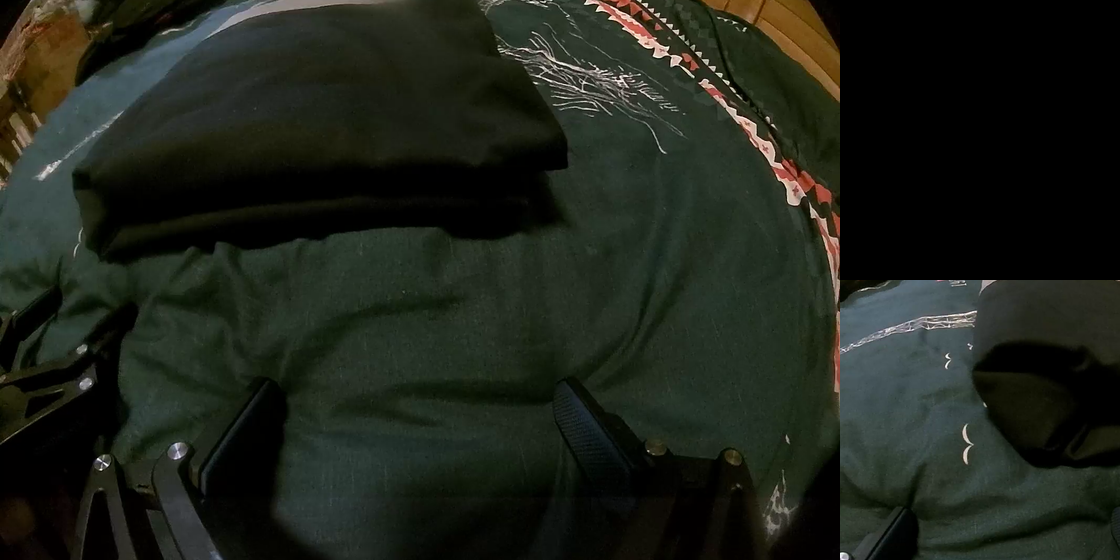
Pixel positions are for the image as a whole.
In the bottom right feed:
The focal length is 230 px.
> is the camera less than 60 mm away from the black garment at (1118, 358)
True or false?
false
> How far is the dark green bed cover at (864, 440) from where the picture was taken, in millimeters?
127 mm
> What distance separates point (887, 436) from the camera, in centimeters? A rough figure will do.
13 cm
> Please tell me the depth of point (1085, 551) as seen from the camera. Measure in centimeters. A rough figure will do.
8 cm
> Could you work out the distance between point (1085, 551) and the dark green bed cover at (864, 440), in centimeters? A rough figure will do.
13 cm
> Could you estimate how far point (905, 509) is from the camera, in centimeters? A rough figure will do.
10 cm
